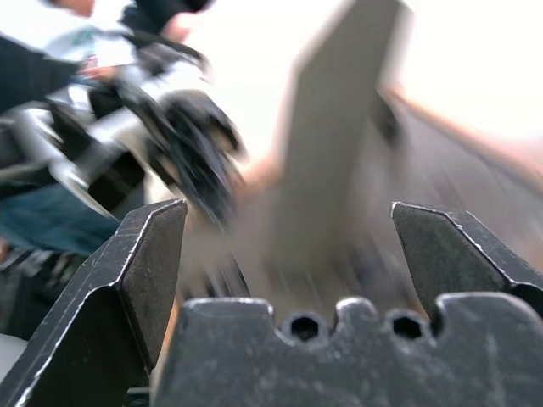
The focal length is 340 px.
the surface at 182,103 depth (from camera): 20cm
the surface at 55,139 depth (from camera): 21cm
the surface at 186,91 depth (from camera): 21cm
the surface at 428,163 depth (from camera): 18cm
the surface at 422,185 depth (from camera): 17cm
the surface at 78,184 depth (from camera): 21cm
